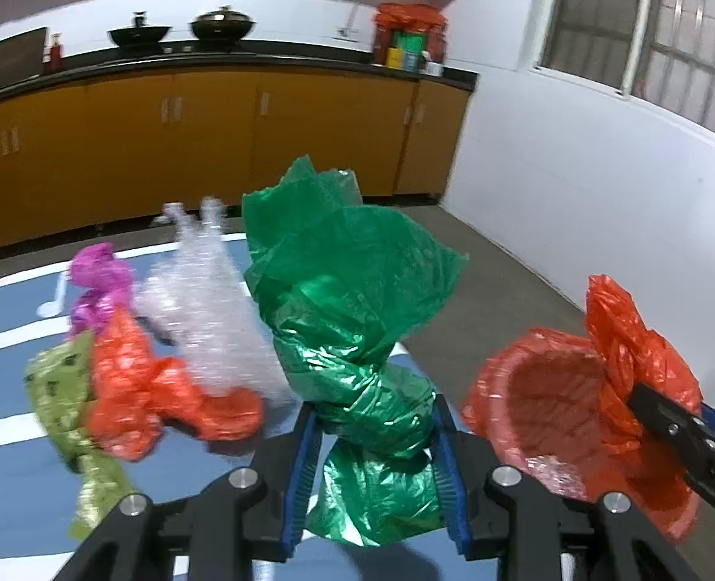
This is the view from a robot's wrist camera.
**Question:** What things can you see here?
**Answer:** I can see crumpled plastic bags in several colors, black grippers, a reddish bin, a striped blue surface, a counter with cabinets, two dark pans and a window.

**Question:** Work out whether the orange bag near 632,344 or the crumpled green plastic bag near 354,338 is the more distant one.
**Answer:** orange bag

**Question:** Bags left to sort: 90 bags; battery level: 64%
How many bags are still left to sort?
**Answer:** There are 90 bags left to sort.

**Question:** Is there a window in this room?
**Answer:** Yes, there is a barred window on the right-hand wall.

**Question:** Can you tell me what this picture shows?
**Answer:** A gripper holds a crumpled green plastic bag above a blue and white striped surface with other colorful bags on it, in a room with a long dark-topped counter.

